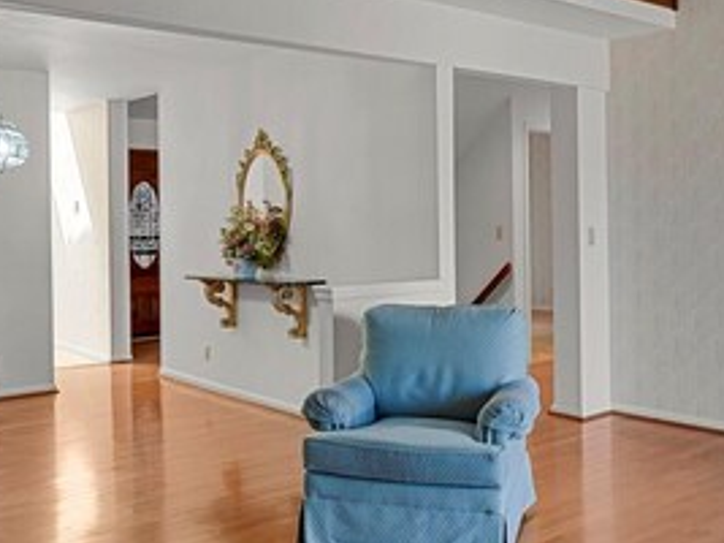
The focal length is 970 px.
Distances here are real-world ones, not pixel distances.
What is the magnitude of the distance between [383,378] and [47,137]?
165 inches

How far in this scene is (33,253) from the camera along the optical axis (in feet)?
23.8

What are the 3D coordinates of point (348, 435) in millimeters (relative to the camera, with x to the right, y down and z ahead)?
(-53, 617, 3726)

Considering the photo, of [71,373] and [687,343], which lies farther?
[71,373]

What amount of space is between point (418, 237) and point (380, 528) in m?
2.27

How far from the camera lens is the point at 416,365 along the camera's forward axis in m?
4.13

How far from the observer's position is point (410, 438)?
12.1 ft

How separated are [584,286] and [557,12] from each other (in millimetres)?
1791

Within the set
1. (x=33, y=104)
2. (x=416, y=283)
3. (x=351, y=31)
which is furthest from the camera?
(x=33, y=104)

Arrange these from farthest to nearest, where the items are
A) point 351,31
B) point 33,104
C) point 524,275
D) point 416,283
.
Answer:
point 524,275 > point 33,104 > point 416,283 > point 351,31

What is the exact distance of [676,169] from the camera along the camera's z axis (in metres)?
5.87

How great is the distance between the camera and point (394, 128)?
565 cm

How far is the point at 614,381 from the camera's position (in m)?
6.29

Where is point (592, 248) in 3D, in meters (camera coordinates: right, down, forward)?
(1.45, -0.15, 6.15)

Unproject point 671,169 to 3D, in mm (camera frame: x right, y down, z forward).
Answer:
(1877, -625, 5893)

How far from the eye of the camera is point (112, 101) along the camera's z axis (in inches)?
334

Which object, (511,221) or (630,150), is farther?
(511,221)

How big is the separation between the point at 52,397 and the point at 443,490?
4421mm

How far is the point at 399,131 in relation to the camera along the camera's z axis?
5.61m

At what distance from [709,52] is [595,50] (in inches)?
28.2

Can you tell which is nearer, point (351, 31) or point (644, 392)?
point (351, 31)

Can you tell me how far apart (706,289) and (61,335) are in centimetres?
622

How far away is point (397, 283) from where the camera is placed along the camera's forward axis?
545cm
